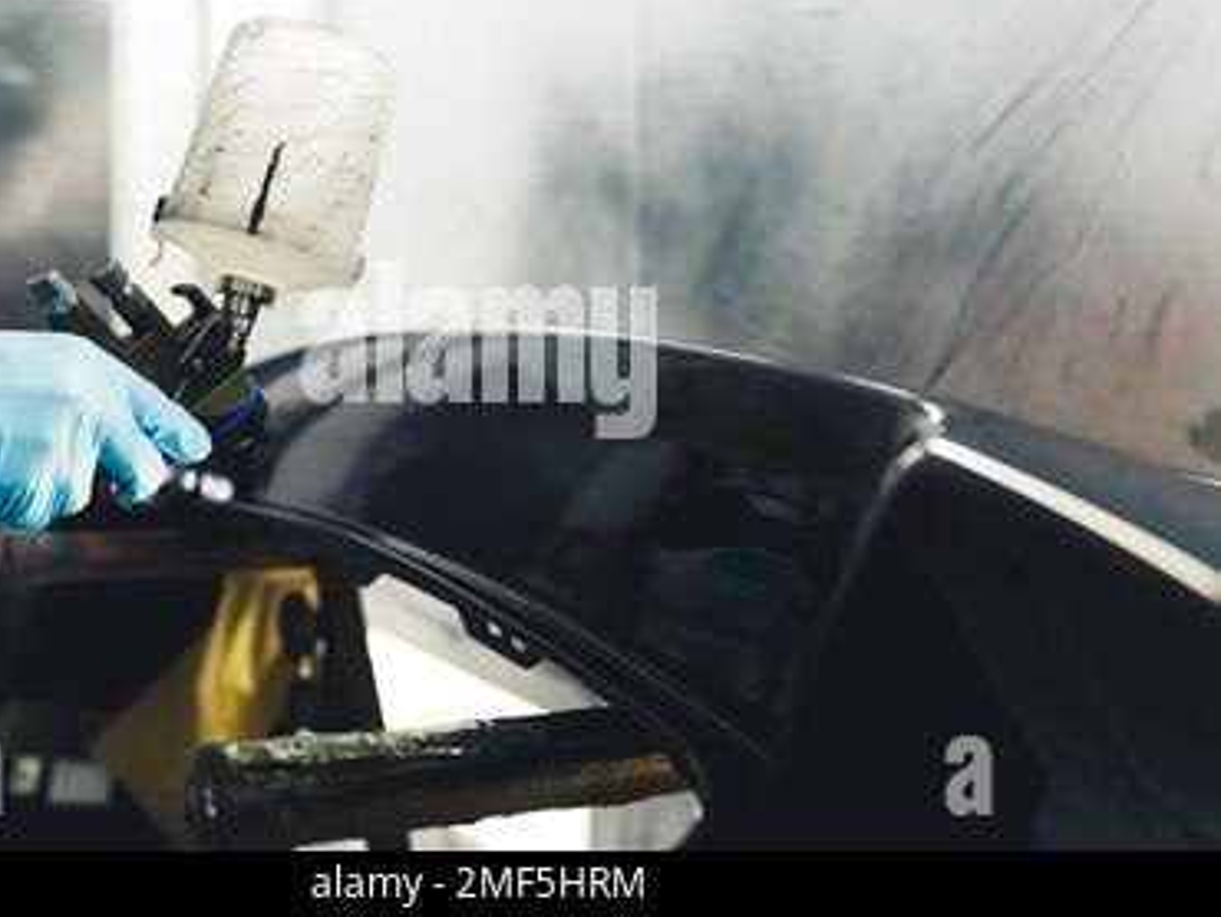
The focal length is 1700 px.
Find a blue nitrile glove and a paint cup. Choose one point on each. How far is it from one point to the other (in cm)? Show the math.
Blue nitrile glove: at (24, 423), depth ≈ 70.0 cm
Paint cup: at (282, 159), depth ≈ 77.3 cm
Offset in the image plane ≈ 15.3 cm
Depth offset = 77.3 - 70.0 = 7.3 cm
Total distance = √(offset in the image plane² + depth offset²) = √(15.3² + 7.3²) = 17.0 cm
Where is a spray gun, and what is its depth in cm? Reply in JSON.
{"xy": [232, 225], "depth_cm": 77.3}
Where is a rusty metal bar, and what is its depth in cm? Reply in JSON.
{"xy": [420, 776], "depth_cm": 70.5}
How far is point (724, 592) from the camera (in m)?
0.675
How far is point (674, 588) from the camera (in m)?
0.703
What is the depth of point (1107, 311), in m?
0.882
